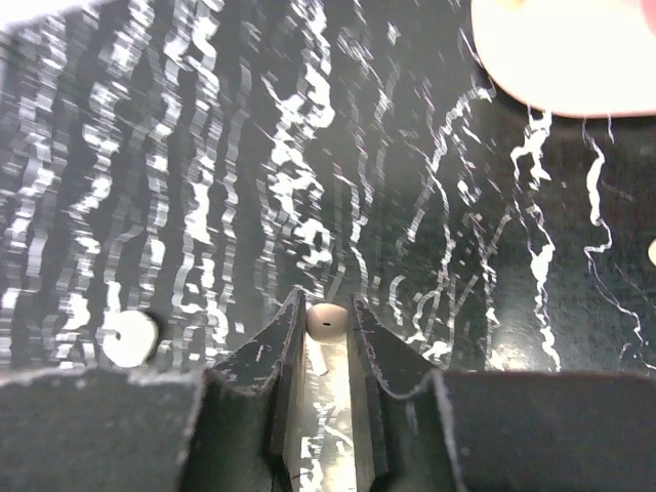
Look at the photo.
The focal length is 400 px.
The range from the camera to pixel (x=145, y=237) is 0.443 m.
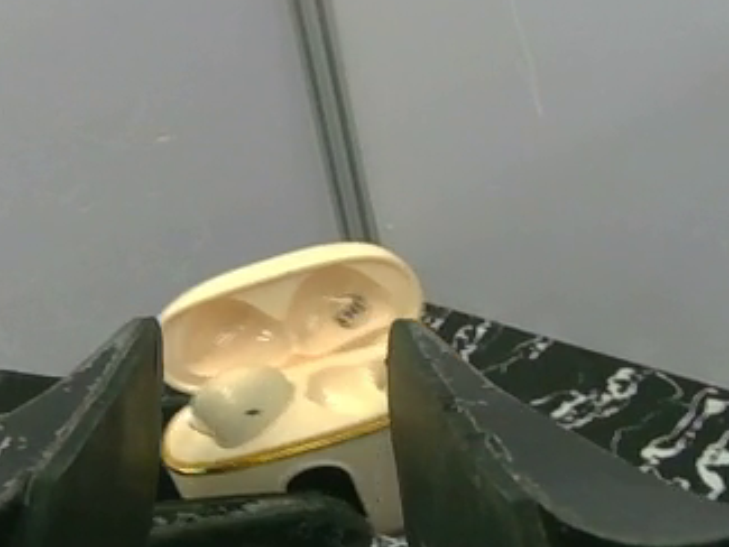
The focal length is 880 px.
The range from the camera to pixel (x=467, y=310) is 0.935 m.
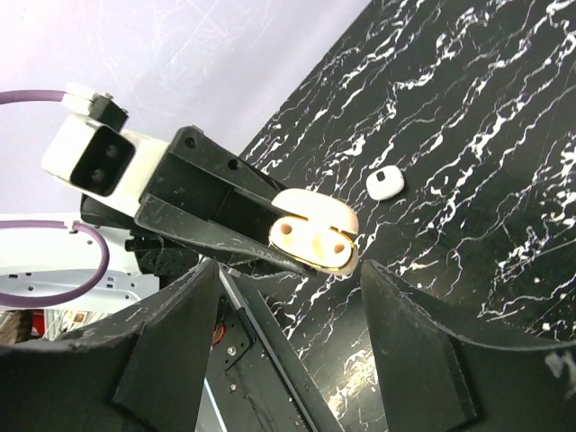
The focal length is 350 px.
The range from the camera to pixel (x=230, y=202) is 0.262 m.
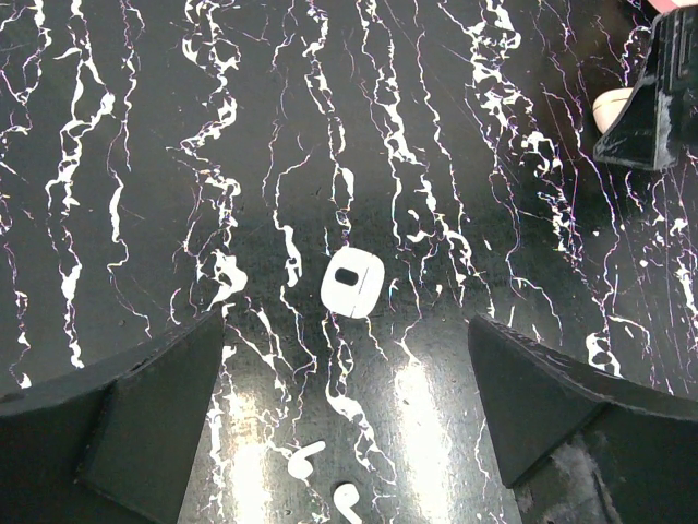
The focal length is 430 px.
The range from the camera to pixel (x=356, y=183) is 0.374 m.
